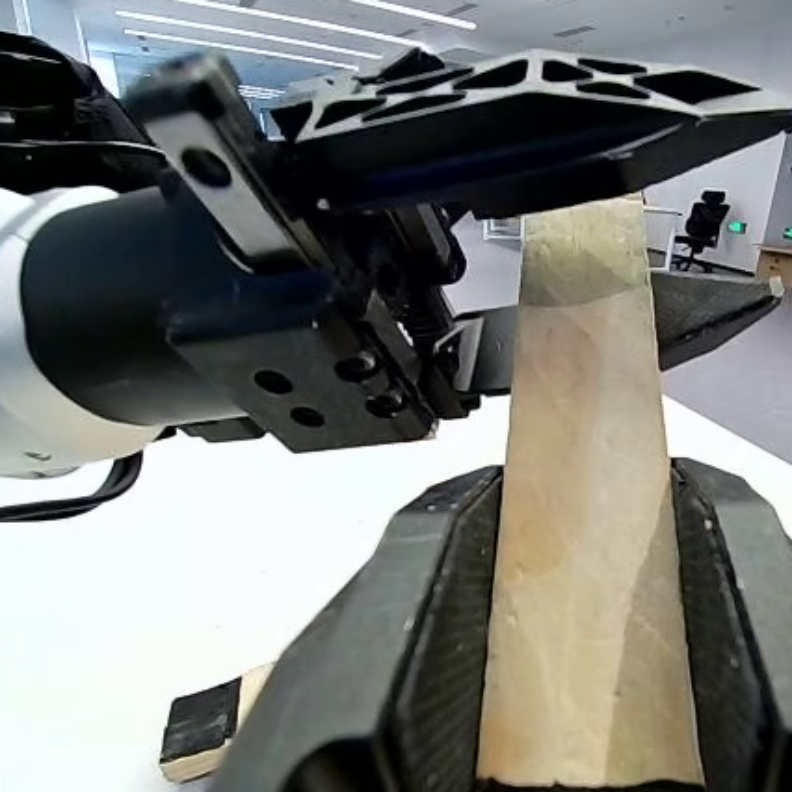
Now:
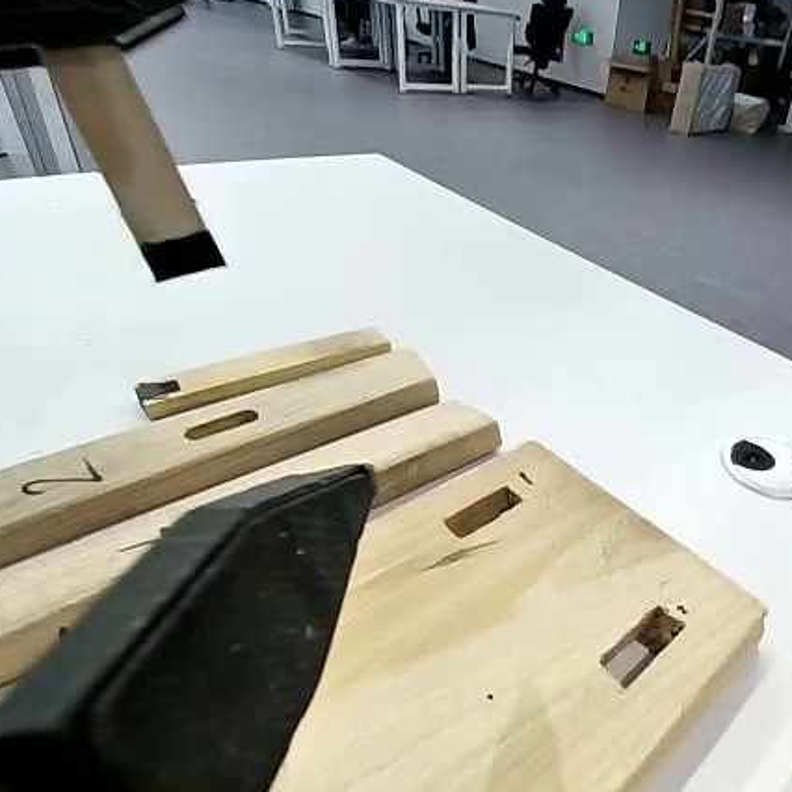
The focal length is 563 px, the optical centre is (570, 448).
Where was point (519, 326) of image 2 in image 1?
hidden
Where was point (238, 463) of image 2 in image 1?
hidden
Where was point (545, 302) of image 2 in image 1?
hidden
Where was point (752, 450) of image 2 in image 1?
out of view
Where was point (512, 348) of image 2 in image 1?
hidden
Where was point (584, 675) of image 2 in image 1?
out of view
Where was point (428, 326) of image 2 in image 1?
hidden
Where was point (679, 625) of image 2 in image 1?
out of view
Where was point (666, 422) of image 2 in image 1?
out of view
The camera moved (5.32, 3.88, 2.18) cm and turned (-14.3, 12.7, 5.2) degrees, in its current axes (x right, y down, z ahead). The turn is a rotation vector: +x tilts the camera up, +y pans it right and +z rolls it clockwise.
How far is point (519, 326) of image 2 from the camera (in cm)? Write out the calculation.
Same point in image 1: hidden, so can't triangulate
Estimated depth ≈ 43.3 cm
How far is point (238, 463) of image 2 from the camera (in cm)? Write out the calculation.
Same point in image 1: hidden, so can't triangulate
Estimated depth ≈ 26.1 cm
